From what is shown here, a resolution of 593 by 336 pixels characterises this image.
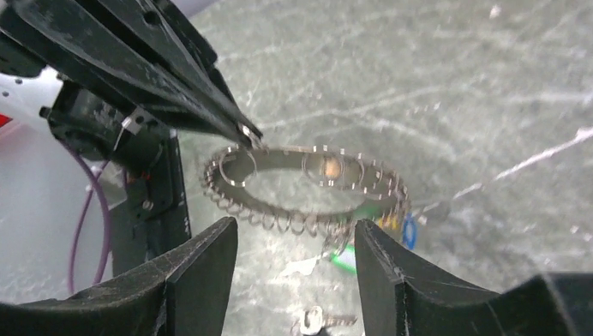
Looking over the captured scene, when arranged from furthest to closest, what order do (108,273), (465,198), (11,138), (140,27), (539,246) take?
(11,138) → (108,273) → (465,198) → (539,246) → (140,27)

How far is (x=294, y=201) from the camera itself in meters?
0.418

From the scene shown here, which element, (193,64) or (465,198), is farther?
(465,198)

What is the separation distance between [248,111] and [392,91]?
0.635 feet

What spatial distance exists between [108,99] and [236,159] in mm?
90

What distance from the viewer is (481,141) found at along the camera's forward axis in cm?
36.0

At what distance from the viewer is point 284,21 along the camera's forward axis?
0.563 m

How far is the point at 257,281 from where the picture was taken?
394mm

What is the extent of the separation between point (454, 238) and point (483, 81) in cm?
17.4

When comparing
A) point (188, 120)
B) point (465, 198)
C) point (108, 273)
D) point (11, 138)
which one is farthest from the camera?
point (11, 138)

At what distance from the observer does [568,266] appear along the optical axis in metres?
0.286

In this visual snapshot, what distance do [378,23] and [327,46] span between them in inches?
2.81

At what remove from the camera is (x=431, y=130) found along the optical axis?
1.269 feet

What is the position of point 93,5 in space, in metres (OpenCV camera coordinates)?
(-0.100, -0.080, 0.189)

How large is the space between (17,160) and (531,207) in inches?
32.24

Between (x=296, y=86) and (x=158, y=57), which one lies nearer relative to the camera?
(x=158, y=57)

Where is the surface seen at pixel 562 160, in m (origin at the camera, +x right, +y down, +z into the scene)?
(0.238, -0.007, 0.322)

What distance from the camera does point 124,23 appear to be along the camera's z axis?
19.0 centimetres

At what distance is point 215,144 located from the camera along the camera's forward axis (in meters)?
0.512

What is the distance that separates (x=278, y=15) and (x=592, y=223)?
479 millimetres

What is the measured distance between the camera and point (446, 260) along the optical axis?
326 millimetres

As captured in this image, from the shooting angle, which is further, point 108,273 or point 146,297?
point 108,273

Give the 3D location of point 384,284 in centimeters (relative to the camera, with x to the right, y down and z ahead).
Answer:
(2.1, 2.8, 8.9)
